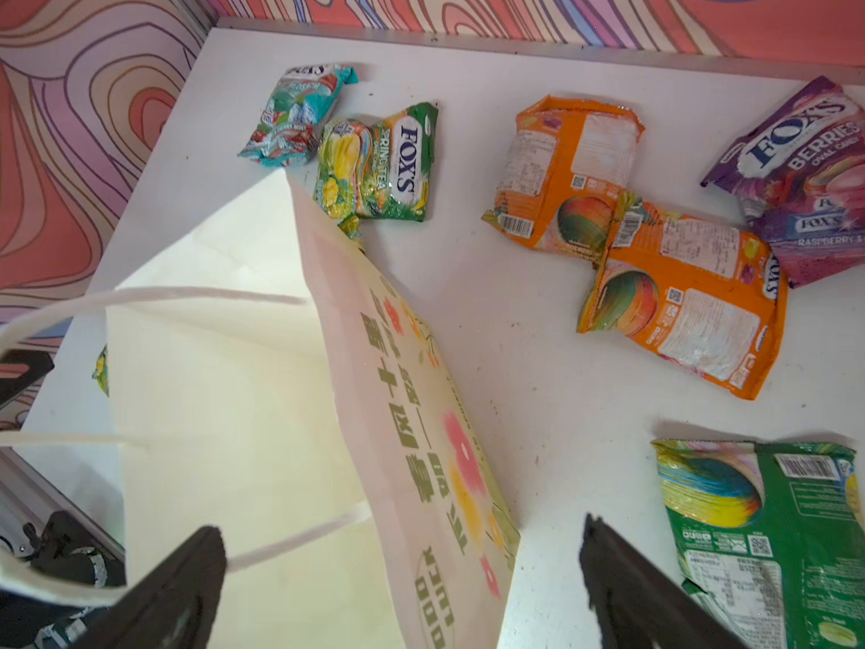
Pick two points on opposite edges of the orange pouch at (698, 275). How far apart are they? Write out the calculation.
Physical size: about 12.0 cm
Edge pixels: (670, 359), (716, 223)
Apparent size = sqrt((716 - 670)^2 + (359 - 223)^2) = 144 px
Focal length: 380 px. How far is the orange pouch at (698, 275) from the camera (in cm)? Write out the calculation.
Distance = focal length * physical size / apparent size = 380 * 12.0 / 144 = 31.7 cm
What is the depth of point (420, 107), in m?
0.45
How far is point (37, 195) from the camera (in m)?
0.57
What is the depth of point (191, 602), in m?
0.08
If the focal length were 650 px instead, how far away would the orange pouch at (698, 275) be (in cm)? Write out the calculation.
Distance = focal length * physical size / apparent size = 650 * 12.0 / 144 = 54.2 cm
